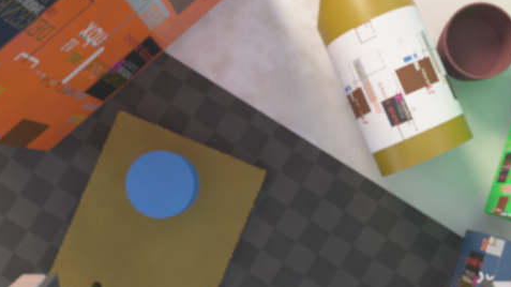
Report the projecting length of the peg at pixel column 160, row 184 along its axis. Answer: 25 mm.
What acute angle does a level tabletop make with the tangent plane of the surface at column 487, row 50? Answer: 0 degrees.
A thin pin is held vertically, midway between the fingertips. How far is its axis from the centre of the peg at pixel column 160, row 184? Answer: 68 mm.
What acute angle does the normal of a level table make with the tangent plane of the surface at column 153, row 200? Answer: 90 degrees.
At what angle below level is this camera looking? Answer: 86 degrees.
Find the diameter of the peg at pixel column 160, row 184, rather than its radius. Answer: 37 mm.
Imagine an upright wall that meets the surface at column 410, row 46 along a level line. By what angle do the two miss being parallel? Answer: 70 degrees.
